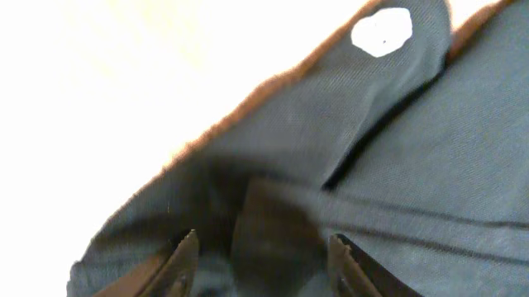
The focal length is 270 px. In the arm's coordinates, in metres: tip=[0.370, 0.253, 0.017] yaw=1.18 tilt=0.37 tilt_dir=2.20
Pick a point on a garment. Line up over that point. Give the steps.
Garment: at (375, 157)
Where the gripper would land: (257, 230)
Error right in the picture ≈ 0.050 m
Error up in the picture ≈ 0.027 m
Picture right, in the arm's axes = (cos(yaw), sin(yaw)) = (cos(1.18), sin(1.18)) = (0.381, 0.925)
Picture up, in the arm's axes = (-sin(yaw), cos(yaw)) = (-0.925, 0.381)
Move = error right * picture right + error up * picture up = 0.050 * (0.381, 0.925) + 0.027 * (-0.925, 0.381) = (-0.006, 0.057) m
Target = tip + move = (0.370, 0.253) + (-0.006, 0.057) = (0.364, 0.310) m
Distance to move = sqrt((-0.006)^2 + 0.057^2) = 0.057 m
Lined up already (within 0.02 m)? 0.057 >= 0.02, so no
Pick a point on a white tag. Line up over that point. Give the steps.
White tag: at (381, 33)
Where the gripper would land: (257, 230)
Error right in the picture ≈ 0.046 m
Error up in the picture ≈ 0.075 m
Picture right, in the arm's axes = (cos(yaw), sin(yaw)) = (cos(1.18), sin(1.18)) = (0.381, 0.925)
Picture up, in the arm's axes = (-sin(yaw), cos(yaw)) = (-0.925, 0.381)
Move = error right * picture right + error up * picture up = 0.046 * (0.381, 0.925) + 0.075 * (-0.925, 0.381) = (-0.052, 0.071) m
Target = tip + move = (0.370, 0.253) + (-0.052, 0.071) = (0.318, 0.324) m
Distance to move = sqrt((-0.052)^2 + 0.071^2) = 0.088 m
Lined up already (within 0.02 m)? 0.088 >= 0.02, so no
